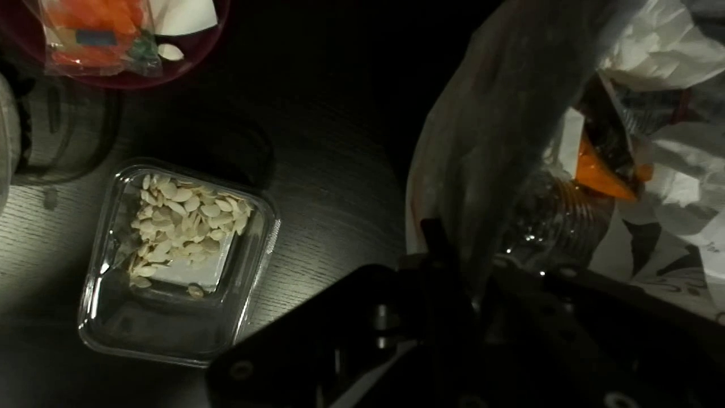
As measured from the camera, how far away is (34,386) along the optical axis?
17.12 inches

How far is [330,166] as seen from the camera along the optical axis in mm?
427

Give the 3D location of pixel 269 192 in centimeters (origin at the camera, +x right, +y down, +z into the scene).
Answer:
(-9.7, -1.3, 41.9)

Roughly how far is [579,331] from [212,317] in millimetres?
414

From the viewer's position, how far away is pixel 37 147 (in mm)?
363

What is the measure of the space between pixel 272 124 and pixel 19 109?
20.8 cm

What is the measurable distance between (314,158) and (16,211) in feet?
0.895

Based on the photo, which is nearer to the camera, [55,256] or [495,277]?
[495,277]

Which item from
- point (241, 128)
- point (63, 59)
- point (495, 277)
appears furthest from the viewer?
point (241, 128)

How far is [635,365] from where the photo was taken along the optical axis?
0.337 ft

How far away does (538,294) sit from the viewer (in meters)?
0.104

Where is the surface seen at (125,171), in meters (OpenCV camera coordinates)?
(-0.191, -0.027, 0.331)

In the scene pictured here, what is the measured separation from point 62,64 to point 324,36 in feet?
0.704

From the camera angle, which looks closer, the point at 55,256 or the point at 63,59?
the point at 63,59

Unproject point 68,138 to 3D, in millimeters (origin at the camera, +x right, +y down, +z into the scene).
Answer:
(-262, -59, 366)

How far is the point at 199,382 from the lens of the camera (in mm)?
80

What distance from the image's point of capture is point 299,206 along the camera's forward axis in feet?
1.421

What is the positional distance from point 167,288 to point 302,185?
172mm

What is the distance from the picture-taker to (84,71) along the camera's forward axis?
0.336m

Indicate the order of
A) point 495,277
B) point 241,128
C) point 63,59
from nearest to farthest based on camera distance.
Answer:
point 495,277 → point 63,59 → point 241,128

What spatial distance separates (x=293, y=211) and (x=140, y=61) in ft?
0.623

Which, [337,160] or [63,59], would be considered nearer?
[63,59]

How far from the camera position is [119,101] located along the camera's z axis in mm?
365
